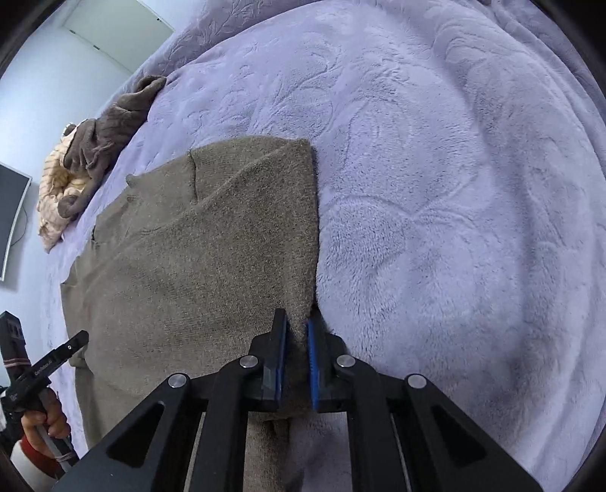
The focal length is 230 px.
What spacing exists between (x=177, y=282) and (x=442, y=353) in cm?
14.6

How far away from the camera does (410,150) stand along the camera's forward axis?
0.320 ft

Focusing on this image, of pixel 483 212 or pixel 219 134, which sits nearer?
pixel 483 212

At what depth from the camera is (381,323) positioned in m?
0.089

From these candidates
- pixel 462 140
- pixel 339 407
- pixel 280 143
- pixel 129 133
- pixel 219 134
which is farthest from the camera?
pixel 129 133

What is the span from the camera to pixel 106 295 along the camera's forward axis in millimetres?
166

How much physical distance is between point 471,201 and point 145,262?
0.664 ft

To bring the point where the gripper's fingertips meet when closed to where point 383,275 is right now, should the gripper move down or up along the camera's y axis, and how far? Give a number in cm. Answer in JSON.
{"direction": "up", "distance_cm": 2.9}

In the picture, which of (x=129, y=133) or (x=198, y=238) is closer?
(x=198, y=238)

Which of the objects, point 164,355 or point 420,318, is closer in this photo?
point 420,318

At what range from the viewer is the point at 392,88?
0.108 m

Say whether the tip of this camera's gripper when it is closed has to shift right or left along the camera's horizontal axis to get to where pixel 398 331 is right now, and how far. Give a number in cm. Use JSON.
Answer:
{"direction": "right", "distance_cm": 3.9}

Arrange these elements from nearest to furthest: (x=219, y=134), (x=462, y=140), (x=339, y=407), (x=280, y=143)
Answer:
(x=339, y=407)
(x=462, y=140)
(x=280, y=143)
(x=219, y=134)

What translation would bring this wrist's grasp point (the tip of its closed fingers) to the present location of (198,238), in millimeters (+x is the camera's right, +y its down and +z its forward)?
(-61, -48, 2)

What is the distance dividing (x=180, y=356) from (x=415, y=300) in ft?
0.437

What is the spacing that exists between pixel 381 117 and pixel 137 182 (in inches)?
8.79

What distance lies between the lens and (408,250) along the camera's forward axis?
9.1 centimetres

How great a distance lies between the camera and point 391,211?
96 mm

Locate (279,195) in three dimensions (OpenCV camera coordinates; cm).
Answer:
(-1.0, -3.2, 11.7)

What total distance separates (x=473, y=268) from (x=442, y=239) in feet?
0.062

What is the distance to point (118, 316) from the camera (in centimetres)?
15.0

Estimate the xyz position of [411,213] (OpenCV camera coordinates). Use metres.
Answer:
(0.050, -0.020, 0.093)

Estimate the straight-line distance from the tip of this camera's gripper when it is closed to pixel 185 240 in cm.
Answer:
8.7

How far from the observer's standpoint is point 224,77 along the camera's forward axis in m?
0.211

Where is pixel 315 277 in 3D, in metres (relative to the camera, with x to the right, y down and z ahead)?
(0.007, 0.009, 0.105)

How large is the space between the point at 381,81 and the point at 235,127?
11.8 cm

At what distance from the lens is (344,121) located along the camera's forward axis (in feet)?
0.371
